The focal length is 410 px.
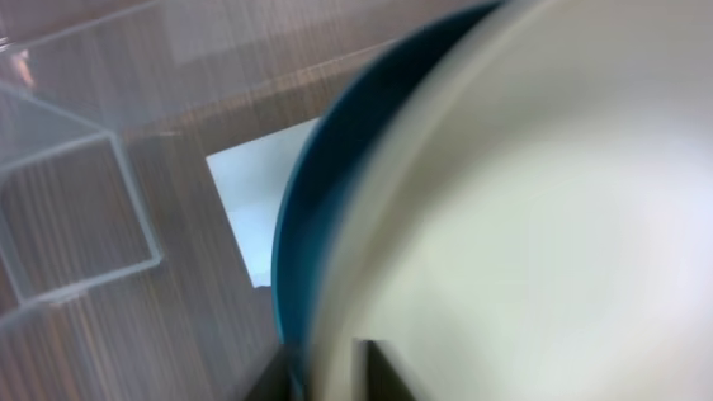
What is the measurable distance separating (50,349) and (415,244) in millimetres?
213

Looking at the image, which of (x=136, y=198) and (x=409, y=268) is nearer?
(x=409, y=268)

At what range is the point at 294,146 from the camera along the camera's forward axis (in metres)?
0.21

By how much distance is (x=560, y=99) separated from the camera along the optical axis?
116 mm

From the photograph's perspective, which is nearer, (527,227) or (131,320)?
(527,227)

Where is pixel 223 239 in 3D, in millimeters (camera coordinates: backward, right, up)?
(-211, -69, -20)

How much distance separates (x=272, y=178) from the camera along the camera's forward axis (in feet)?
0.69

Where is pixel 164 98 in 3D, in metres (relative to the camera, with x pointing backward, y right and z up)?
(-0.204, -0.097, 0.052)

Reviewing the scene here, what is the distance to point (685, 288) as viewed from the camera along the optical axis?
135 mm

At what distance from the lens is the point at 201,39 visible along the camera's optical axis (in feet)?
0.67

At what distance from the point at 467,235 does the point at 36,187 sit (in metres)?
0.21

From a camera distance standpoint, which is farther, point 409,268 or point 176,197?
point 176,197

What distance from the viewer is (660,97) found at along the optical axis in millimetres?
121

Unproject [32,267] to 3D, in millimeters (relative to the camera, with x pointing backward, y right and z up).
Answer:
(-206, -169, -35)

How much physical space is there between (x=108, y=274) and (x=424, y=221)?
0.585ft

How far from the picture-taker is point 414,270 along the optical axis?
0.382 feet

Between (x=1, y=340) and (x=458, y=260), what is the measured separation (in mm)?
241

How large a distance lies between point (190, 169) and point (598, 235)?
0.588 feet

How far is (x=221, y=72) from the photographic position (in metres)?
0.20

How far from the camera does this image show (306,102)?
0.21 meters

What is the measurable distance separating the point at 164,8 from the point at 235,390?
0.20 metres
